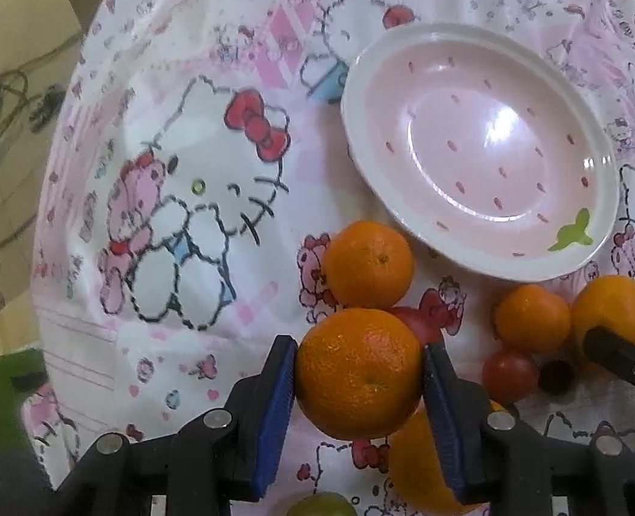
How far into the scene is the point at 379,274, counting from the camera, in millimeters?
roughly 163 mm
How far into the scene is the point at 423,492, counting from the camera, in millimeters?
roughly 129 mm
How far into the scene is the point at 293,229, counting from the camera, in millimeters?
roughly 187 mm
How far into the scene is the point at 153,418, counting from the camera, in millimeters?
roughly 148 mm
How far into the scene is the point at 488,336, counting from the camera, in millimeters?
roughly 188 mm
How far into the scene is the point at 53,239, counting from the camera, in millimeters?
roughly 215 mm
